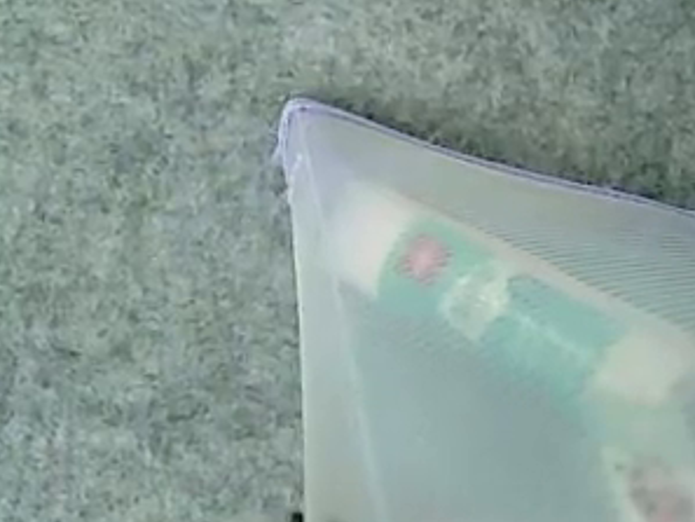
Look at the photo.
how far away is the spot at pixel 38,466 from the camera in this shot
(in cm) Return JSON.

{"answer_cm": 25.8}

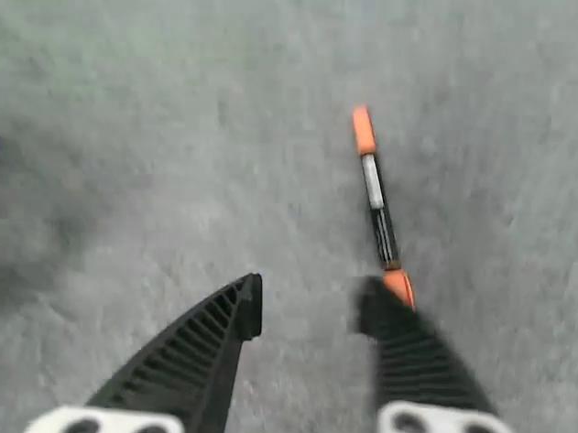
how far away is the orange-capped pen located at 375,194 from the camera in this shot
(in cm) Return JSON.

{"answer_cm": 24.2}

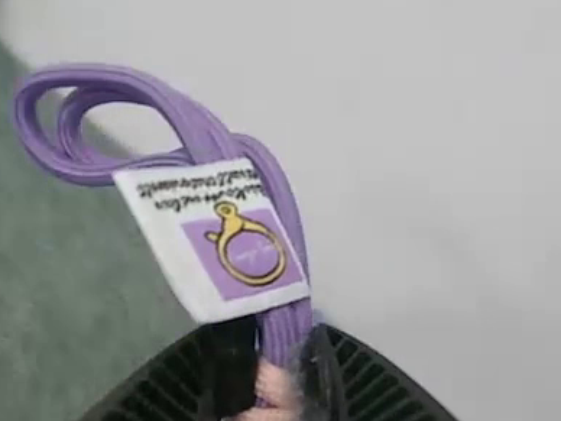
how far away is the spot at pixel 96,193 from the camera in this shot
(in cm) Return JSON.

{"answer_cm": 47.4}

